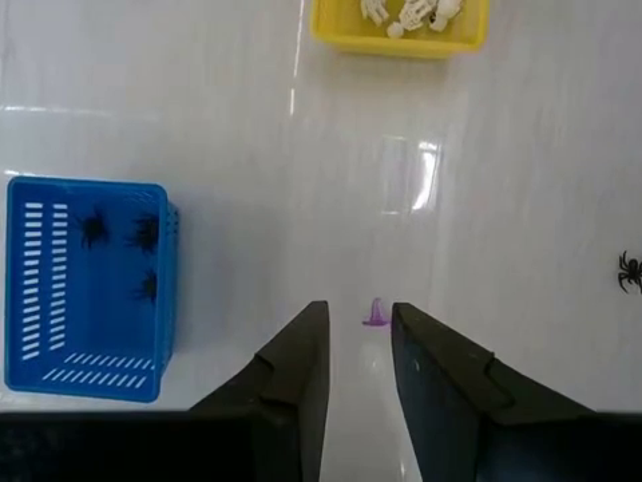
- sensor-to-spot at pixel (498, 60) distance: 0.33m.
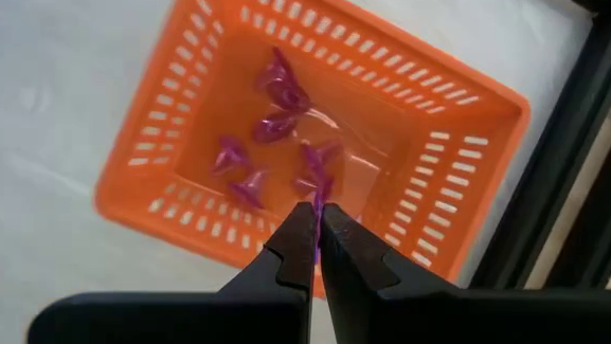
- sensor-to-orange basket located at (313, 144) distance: 0.19m.
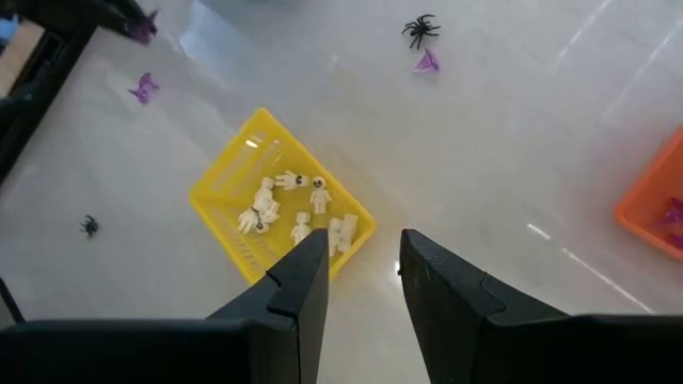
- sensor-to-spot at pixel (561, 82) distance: 0.27m.
